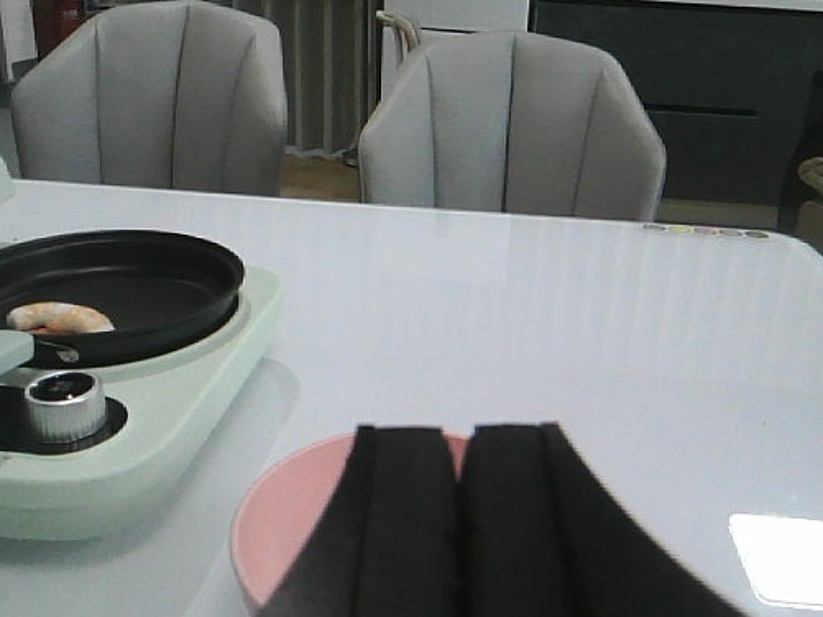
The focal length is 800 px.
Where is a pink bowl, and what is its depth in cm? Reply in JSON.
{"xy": [293, 522], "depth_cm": 34.3}
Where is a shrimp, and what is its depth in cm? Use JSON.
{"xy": [59, 319], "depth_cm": 45.6}
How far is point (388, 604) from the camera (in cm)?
7.4
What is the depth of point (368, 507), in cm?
8.9
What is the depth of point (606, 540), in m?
0.082
